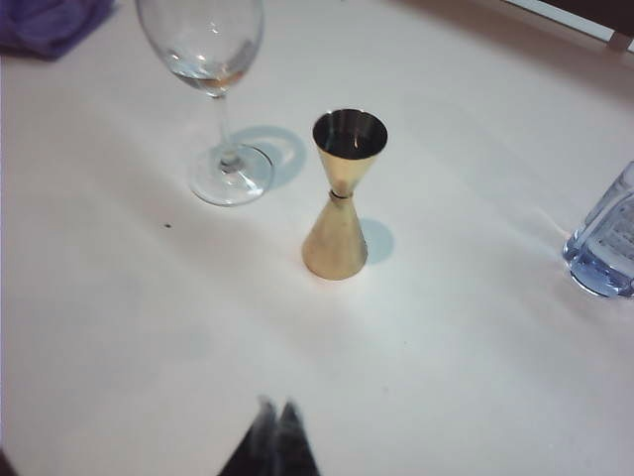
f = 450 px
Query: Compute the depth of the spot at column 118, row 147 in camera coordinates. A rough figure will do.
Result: 42 centimeters
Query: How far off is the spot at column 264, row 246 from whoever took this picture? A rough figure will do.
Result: 36 centimeters
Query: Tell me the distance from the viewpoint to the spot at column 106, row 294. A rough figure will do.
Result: 33 centimeters
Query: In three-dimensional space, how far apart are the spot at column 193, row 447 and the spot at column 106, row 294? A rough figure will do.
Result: 13 centimeters
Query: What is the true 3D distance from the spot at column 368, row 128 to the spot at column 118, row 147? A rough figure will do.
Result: 26 centimeters
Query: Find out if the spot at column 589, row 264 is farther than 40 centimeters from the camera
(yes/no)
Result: no
